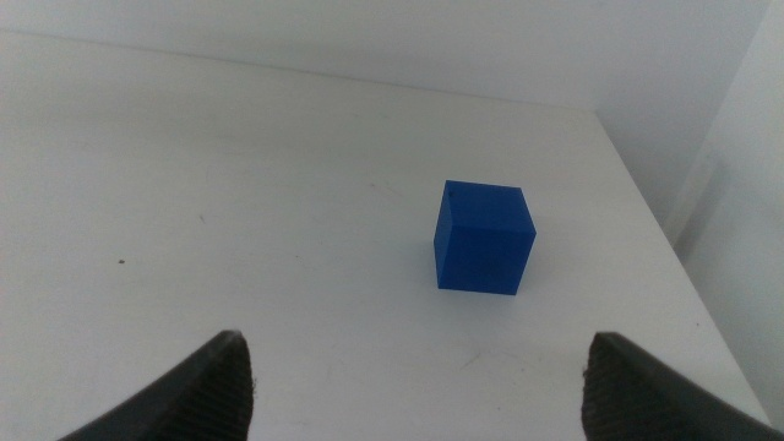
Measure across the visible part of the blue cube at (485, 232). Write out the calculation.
Real span ≈ 7.0 cm
Endpoints: (479, 291), (490, 185)
Span in the image = √((490 - 479)² + (291 - 185)²) = 107 px
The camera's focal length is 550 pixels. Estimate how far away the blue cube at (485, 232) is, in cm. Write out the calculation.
Depth = focal length · real span / span in the image = 550 · 7.0 / 107 = 36.0 cm
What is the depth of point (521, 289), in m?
0.369
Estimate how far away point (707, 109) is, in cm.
62.8
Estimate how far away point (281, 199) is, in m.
0.418
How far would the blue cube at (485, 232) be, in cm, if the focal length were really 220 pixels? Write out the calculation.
Depth = focal length · real span / span in the image = 220 · 7.0 / 107 = 14.4 cm
